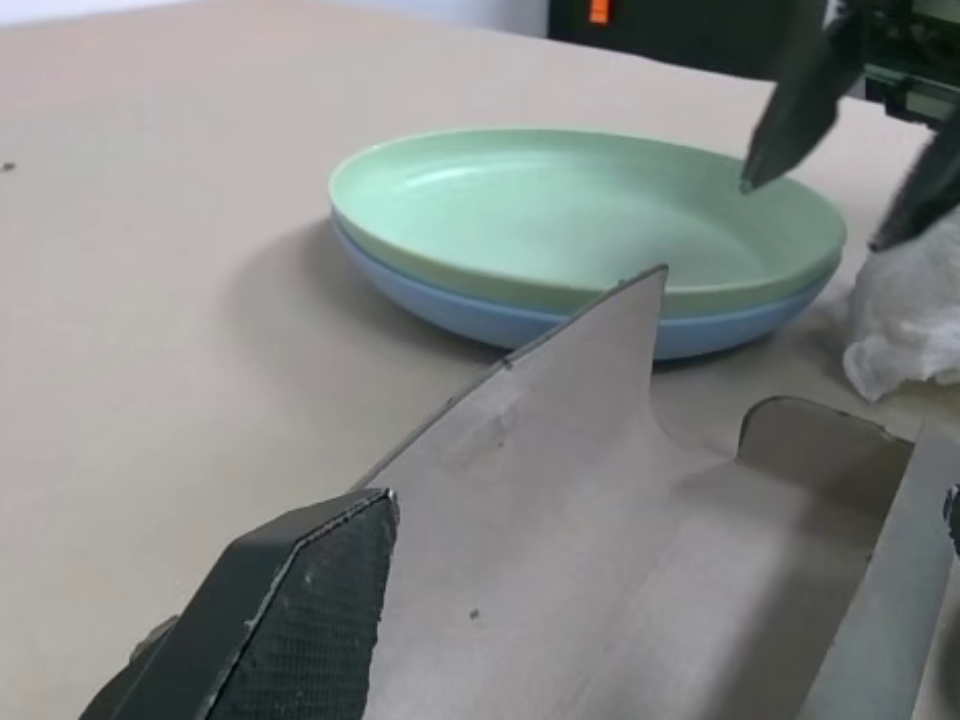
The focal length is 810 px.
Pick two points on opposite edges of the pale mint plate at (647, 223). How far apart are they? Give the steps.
Real size ≈ 17.8 cm
Edges: (336, 212), (844, 230)
Apparent size = √((844 − 336)² + (230 − 212)²) = 508 px
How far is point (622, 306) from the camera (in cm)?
19.1
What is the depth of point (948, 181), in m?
0.225
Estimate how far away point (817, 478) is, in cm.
21.6
